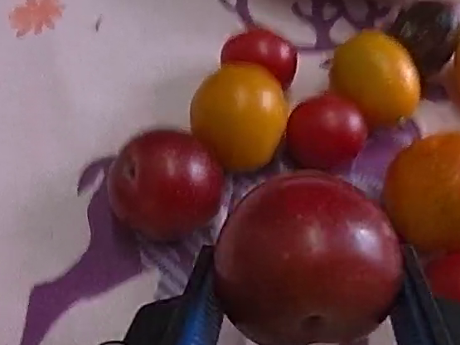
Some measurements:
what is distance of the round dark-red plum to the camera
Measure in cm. 9.5 cm
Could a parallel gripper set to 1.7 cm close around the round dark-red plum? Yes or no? No
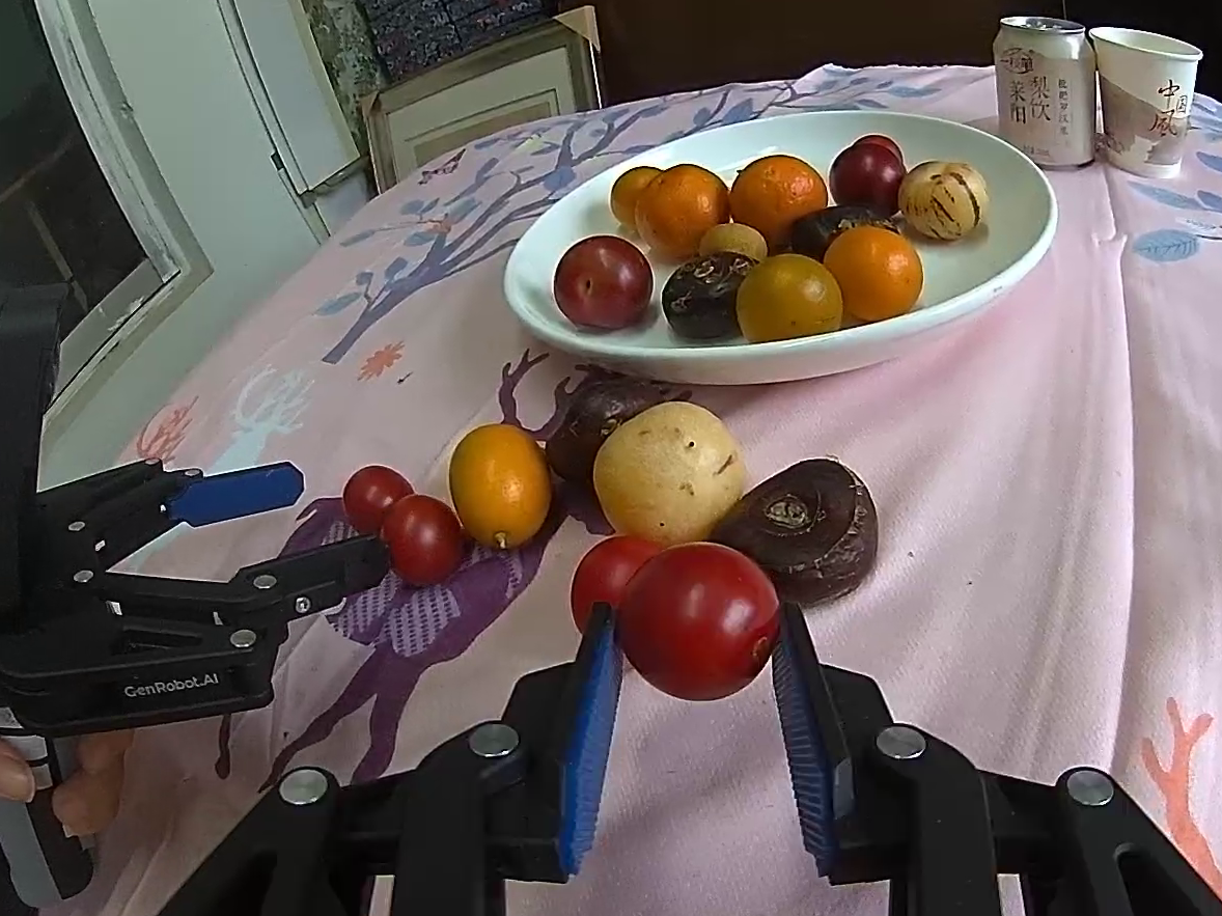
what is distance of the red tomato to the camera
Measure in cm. 10.6 cm
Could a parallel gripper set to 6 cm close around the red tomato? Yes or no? Yes
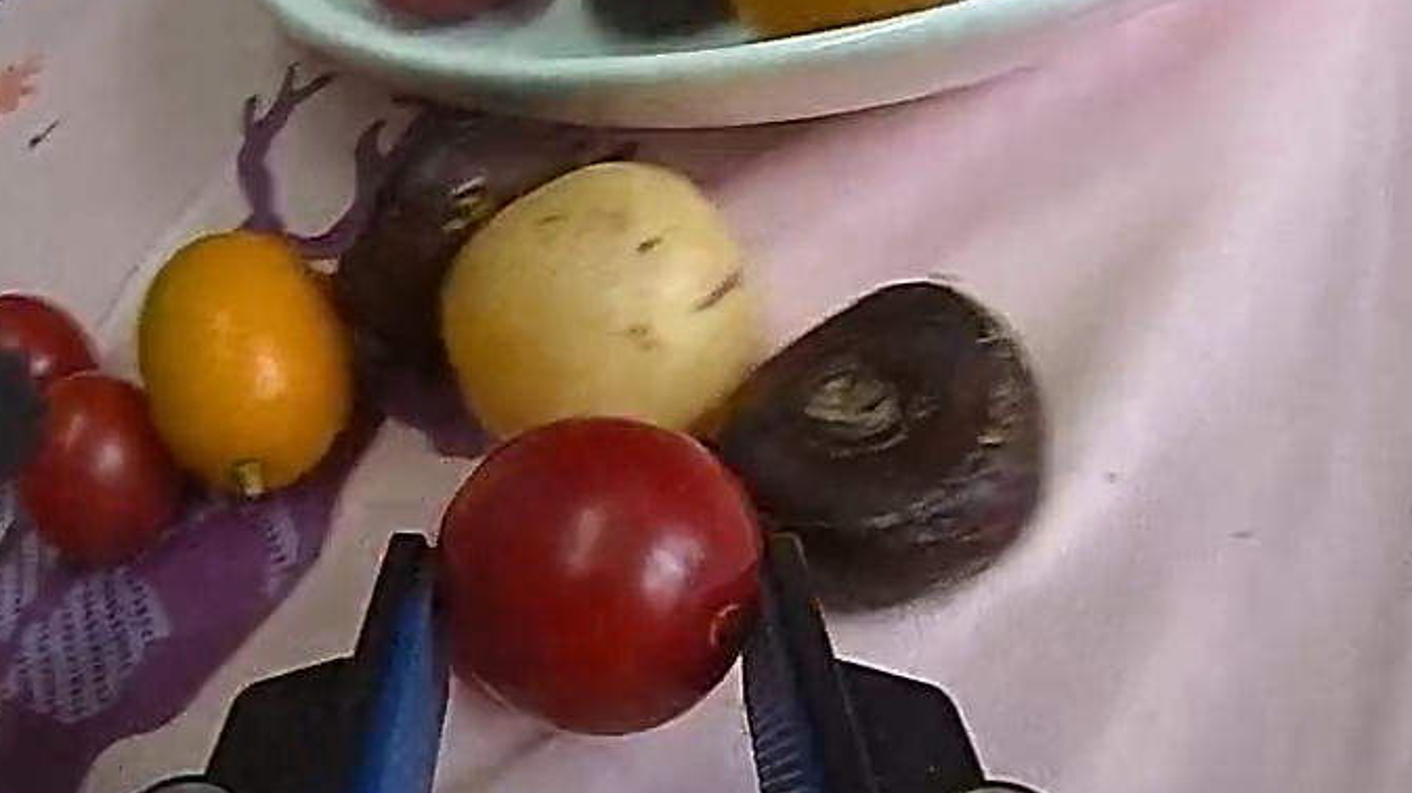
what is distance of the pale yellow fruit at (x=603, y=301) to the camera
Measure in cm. 16.2 cm
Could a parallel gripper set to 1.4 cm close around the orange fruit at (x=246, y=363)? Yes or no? No
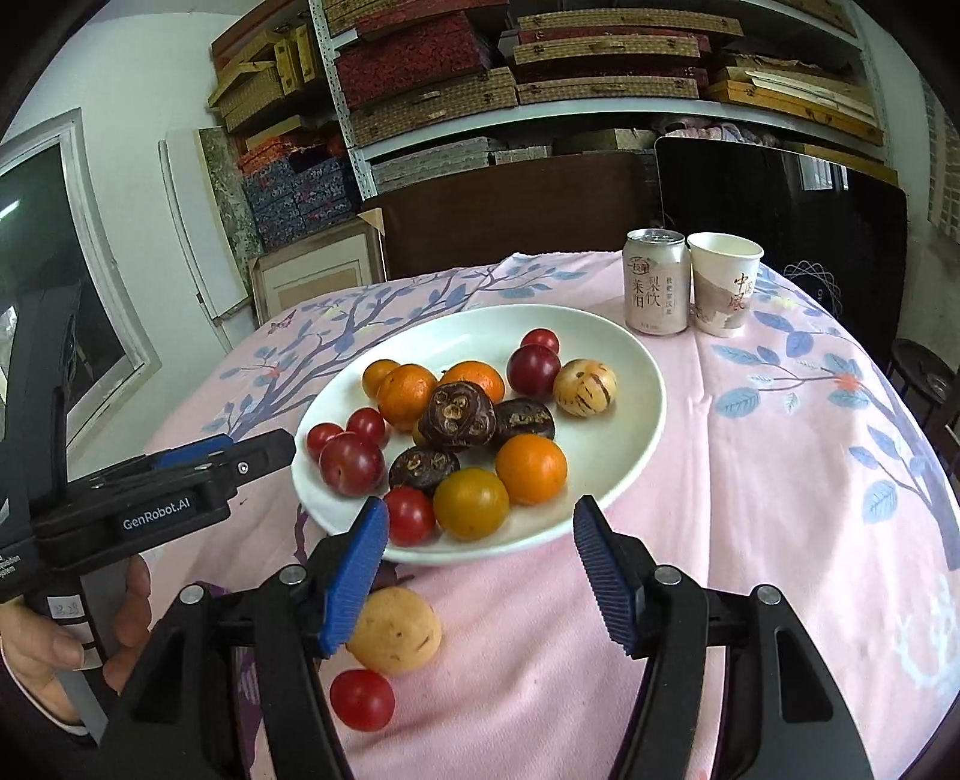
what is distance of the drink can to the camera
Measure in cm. 27.6 cm
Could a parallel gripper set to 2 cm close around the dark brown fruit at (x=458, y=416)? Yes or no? No
